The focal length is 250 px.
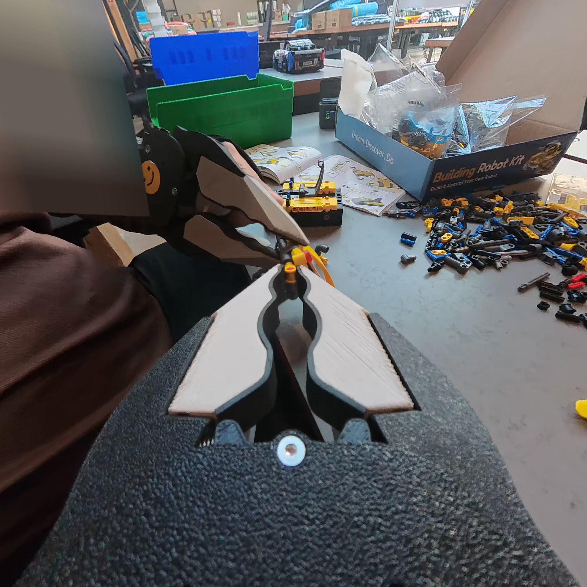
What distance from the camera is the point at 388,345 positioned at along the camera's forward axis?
8.3 cm

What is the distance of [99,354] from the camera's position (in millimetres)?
225

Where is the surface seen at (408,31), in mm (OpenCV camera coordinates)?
(1665, -3802, 3571)

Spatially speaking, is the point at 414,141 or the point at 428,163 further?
the point at 414,141

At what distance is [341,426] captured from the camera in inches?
2.81

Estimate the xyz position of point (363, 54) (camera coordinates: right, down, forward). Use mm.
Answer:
(795, -2695, 2778)

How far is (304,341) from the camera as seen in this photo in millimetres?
211

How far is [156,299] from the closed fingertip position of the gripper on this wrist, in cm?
29.5

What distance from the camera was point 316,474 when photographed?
0.158ft

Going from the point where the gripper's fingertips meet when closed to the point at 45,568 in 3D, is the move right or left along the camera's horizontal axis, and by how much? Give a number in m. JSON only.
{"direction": "left", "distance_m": 0.040}

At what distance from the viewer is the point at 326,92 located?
601 mm

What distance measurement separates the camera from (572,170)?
39.3cm

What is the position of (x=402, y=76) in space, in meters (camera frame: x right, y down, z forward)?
(0.165, -0.329, 0.374)

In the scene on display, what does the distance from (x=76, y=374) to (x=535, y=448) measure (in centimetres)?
33.3

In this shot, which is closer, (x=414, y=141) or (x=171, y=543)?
(x=171, y=543)

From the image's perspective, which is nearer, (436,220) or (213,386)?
(213,386)

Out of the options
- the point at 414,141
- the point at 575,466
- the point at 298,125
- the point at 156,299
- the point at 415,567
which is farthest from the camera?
the point at 298,125

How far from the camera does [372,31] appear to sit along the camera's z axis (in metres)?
2.605

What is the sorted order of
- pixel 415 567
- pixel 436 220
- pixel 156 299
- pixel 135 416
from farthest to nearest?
pixel 156 299, pixel 436 220, pixel 135 416, pixel 415 567

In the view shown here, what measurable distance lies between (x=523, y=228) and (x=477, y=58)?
1.493ft

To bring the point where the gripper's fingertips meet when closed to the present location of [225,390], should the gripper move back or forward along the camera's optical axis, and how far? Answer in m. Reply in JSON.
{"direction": "back", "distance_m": 0.085}

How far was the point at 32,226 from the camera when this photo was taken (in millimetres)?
282

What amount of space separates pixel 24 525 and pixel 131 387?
10.7 cm

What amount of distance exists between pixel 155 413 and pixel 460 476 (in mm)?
71

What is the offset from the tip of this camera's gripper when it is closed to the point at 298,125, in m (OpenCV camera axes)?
(0.015, -0.435, 0.505)

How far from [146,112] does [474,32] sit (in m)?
3.032

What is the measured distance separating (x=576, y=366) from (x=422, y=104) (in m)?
0.391
